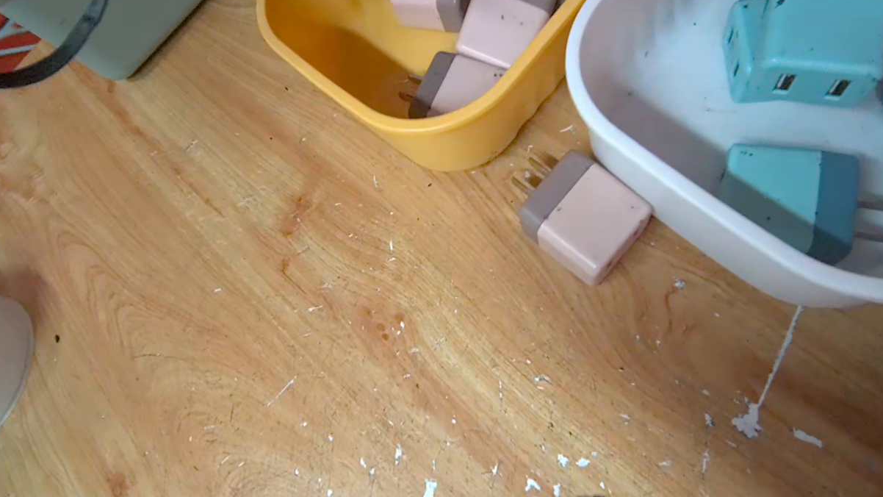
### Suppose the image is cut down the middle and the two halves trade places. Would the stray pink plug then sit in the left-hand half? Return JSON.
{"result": "yes"}

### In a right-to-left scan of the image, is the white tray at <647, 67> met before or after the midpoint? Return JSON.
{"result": "before"}

